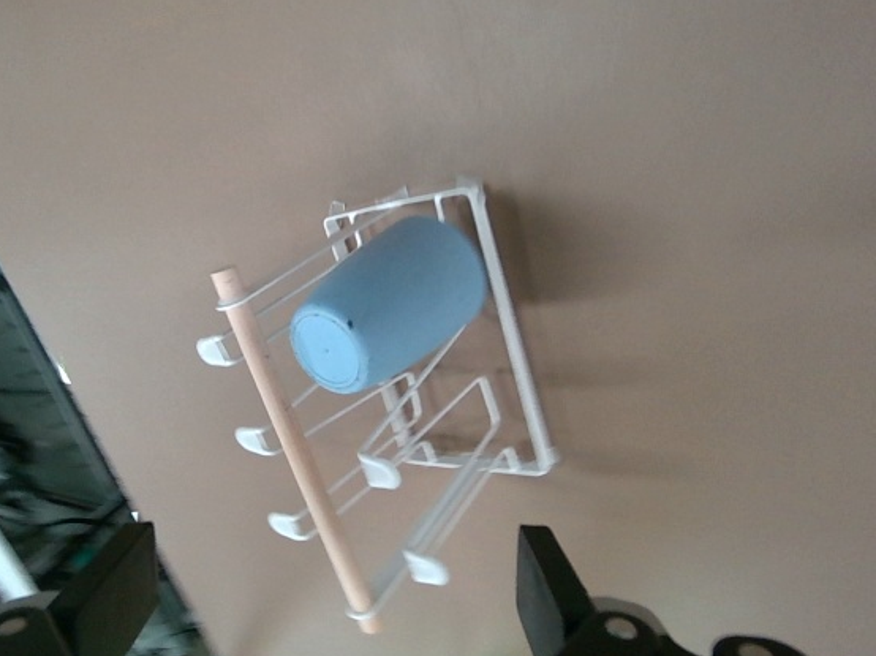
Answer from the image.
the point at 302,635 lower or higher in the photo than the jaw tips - lower
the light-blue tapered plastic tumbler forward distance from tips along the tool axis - 16 cm
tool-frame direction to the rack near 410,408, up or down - down
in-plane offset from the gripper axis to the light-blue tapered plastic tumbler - 3 cm right, then 7 cm up
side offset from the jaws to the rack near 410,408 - 4 cm right
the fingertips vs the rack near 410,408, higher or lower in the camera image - lower
